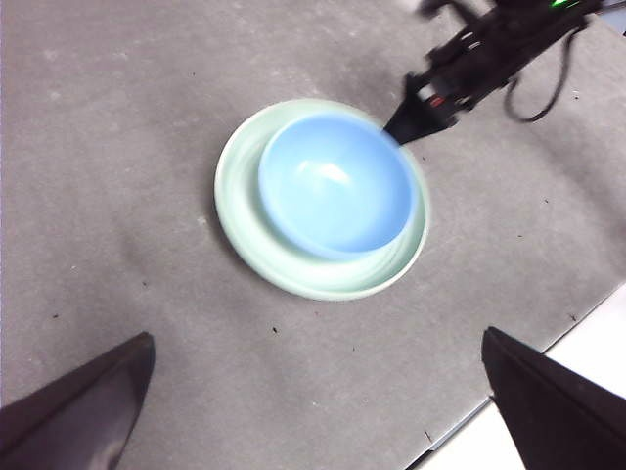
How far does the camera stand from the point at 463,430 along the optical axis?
38.7 cm

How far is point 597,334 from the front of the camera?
47.0cm

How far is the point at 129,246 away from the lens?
16.35 inches

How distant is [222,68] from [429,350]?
1.406 feet

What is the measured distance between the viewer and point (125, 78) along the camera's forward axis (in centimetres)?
53.1

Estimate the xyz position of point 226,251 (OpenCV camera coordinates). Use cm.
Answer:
(-9.2, 1.5, 43.3)

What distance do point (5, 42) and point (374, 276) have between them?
20.13 inches

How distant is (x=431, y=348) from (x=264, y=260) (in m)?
0.18

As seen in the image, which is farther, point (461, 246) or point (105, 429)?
point (461, 246)

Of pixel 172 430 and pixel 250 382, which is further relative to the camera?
pixel 250 382

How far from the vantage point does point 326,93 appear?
59.3 centimetres

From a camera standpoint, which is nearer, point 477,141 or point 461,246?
point 461,246

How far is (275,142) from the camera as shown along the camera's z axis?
430 millimetres

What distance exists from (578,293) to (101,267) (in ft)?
1.62

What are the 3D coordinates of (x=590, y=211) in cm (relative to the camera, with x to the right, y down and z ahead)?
(34.6, -3.0, 57.3)

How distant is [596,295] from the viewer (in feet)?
1.64

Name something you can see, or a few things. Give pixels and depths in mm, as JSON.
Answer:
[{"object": "blue bowl", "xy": [336, 183], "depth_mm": 472}, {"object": "green plate", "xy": [244, 211], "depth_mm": 423}, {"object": "desk", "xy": [118, 146], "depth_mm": 475}]

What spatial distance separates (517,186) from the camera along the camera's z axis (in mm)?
570
